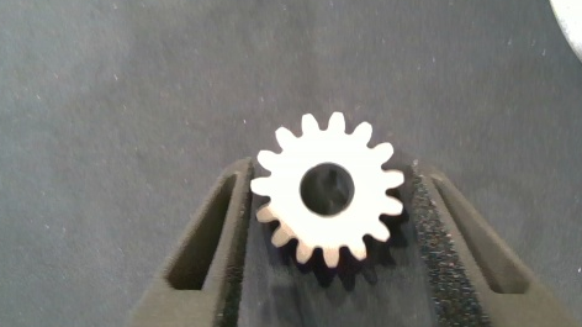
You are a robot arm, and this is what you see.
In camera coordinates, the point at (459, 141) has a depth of 0.14 m.
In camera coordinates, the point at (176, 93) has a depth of 0.14 m.
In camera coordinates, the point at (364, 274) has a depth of 0.13 m.
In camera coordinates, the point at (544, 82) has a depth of 0.14 m.
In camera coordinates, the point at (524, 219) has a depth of 0.13 m.
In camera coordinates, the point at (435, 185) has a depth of 0.11 m.
